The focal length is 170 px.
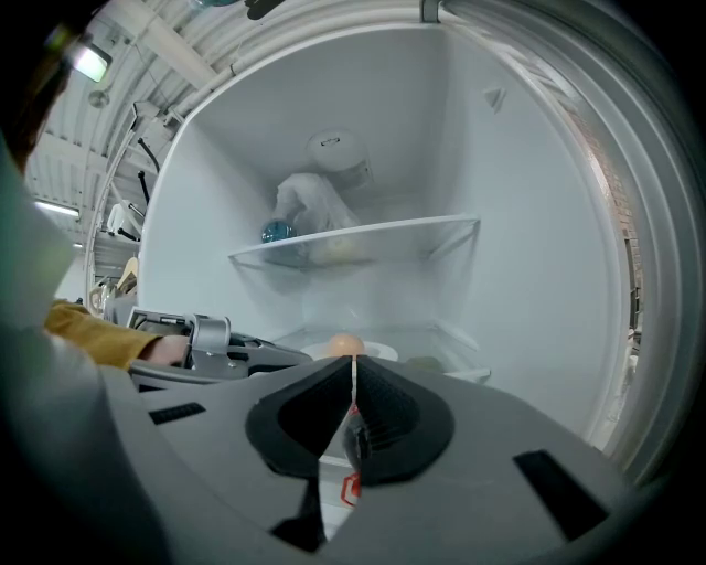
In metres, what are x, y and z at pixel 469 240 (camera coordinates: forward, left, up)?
(0.216, -0.171, 0.058)

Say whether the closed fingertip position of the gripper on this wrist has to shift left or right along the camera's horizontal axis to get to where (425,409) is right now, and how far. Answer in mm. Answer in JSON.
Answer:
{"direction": "right", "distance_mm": 33}

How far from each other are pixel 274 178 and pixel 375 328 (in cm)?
47.7

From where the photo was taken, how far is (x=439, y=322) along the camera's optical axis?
0.386 meters

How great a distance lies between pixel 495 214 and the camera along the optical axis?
146 millimetres

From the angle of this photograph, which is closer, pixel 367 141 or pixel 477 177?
pixel 477 177

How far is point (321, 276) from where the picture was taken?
20.30 inches

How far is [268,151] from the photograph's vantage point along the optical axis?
0.262 meters

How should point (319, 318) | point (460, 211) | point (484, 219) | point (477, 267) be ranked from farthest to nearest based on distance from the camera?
point (319, 318), point (460, 211), point (477, 267), point (484, 219)

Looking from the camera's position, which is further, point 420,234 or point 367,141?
point 420,234

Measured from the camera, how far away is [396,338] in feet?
1.474

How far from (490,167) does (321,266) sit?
0.455m

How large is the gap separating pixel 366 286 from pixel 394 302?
0.093m

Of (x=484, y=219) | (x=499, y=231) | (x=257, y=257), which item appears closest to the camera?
(x=499, y=231)

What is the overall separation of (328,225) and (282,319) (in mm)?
266

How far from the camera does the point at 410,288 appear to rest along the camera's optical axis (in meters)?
0.459

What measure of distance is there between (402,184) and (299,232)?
0.299 metres

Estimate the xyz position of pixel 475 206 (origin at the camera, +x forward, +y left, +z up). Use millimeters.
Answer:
(183, -162, 96)

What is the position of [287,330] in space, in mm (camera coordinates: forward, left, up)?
(425, 180, -140)

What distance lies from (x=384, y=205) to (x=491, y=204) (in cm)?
35.1

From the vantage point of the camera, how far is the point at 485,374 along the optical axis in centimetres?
16.4

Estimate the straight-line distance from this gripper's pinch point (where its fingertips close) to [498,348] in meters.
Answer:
0.189

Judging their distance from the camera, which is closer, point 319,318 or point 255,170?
point 255,170

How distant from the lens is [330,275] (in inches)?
20.13

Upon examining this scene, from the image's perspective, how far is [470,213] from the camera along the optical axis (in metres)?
0.200

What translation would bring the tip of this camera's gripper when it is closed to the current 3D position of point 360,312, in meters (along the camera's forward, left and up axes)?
(0.380, -0.026, -0.047)

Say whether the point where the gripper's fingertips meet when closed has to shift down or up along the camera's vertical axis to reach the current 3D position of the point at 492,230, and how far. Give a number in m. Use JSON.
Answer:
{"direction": "up", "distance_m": 0.110}
